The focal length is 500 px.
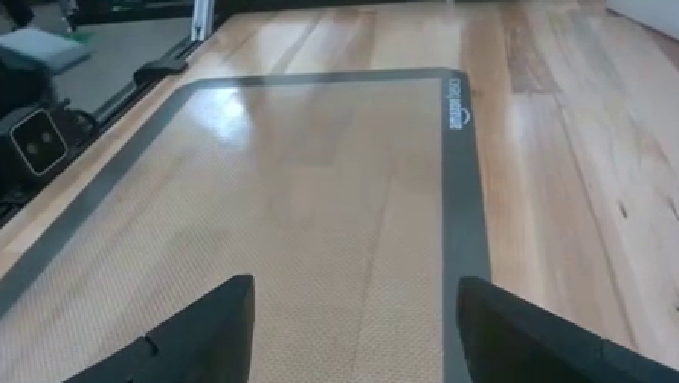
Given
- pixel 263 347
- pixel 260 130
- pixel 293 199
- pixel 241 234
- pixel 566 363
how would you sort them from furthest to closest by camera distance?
pixel 260 130
pixel 293 199
pixel 241 234
pixel 263 347
pixel 566 363

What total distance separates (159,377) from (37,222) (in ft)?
1.142

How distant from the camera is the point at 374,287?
0.868ft

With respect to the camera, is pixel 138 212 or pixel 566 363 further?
pixel 138 212

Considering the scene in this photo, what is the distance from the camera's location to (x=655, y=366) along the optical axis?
6.8 centimetres

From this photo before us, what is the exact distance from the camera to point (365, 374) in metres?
0.222

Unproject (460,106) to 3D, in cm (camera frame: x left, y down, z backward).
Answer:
(-9.9, -7.1, -42.0)

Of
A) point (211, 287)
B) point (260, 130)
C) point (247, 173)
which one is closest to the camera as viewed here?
point (211, 287)

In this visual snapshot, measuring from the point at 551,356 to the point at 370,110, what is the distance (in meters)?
0.369

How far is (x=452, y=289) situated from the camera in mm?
259

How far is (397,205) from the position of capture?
321 mm

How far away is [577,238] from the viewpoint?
0.280m

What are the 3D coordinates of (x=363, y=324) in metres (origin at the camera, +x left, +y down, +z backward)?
(-0.012, 0.066, -0.245)

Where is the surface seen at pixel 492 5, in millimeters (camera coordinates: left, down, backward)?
(-186, -228, -627)

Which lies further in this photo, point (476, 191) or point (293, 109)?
point (293, 109)

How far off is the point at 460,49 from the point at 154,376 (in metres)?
0.511

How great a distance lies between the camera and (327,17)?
663 millimetres

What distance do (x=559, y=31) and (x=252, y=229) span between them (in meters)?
0.405

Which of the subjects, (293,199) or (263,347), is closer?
(263,347)

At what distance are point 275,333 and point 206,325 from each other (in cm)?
17.7

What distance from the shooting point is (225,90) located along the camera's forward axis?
0.504 m

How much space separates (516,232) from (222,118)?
28.0cm

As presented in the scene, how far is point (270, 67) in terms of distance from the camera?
1.774 ft
